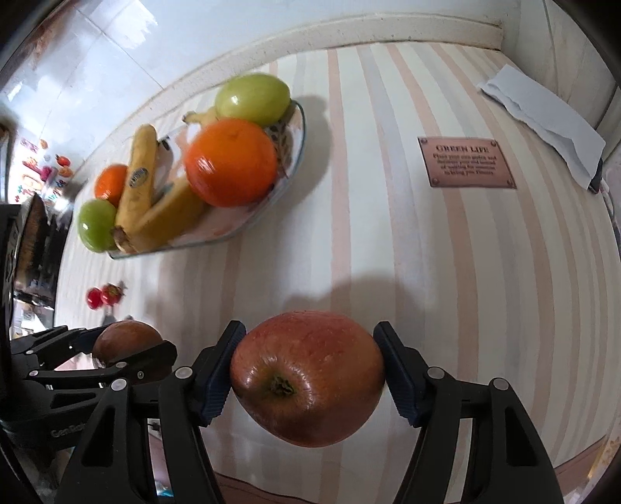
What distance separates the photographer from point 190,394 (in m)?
0.066

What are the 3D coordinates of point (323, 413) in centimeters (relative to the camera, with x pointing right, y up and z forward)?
(0.5, -5.2, 7.1)

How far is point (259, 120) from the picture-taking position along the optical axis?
0.494 feet

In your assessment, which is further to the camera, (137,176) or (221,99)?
(137,176)

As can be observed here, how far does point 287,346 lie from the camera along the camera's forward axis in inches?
3.19

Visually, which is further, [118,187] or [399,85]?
[118,187]

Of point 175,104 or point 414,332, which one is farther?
point 175,104

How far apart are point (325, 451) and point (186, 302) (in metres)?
0.156

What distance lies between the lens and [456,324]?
0.117m

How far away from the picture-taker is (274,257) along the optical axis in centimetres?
16.5

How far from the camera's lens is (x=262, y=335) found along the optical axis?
0.288 ft

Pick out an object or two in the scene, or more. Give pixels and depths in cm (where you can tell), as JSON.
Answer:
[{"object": "printed label", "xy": [465, 162], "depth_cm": 13.8}, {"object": "folded white paper", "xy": [542, 124]}, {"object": "red apple", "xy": [308, 378], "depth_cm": 7.4}]

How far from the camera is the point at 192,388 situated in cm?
6.8

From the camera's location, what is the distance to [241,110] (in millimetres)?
143

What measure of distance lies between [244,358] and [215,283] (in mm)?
103

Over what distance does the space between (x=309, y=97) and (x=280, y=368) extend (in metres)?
0.240

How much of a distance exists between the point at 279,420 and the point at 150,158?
27.6 cm

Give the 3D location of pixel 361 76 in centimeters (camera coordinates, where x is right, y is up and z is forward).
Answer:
(5.6, 19.6, 19.1)
